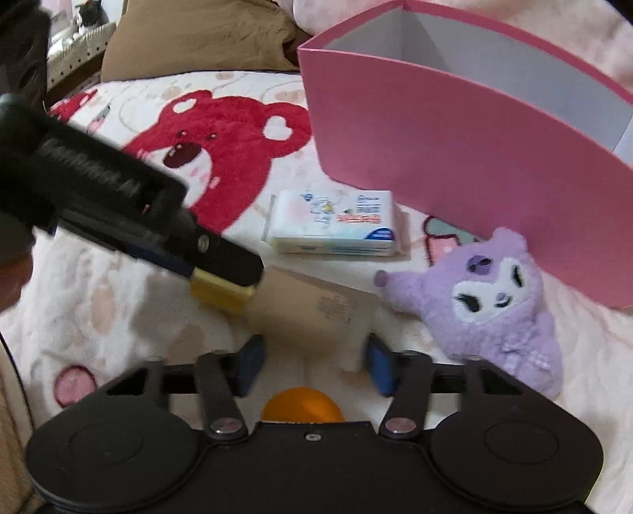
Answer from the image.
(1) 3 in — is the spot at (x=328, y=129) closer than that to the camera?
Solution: no
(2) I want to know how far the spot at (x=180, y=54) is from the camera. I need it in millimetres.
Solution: 354 mm
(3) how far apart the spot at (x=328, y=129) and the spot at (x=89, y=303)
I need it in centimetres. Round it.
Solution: 23 cm
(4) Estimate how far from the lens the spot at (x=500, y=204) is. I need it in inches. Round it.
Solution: 6 in
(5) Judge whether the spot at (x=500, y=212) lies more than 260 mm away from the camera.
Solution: no
